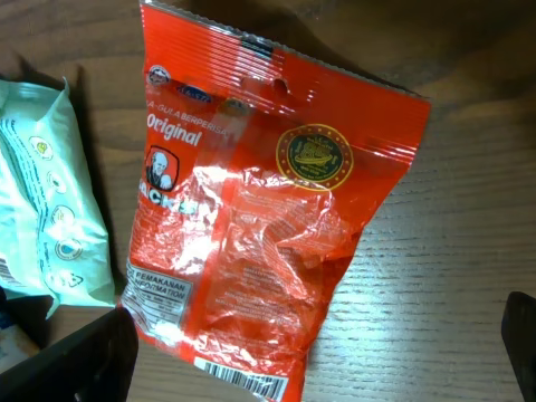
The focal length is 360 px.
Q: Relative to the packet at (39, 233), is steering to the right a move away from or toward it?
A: Away from.
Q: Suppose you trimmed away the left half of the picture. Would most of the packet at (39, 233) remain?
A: No.
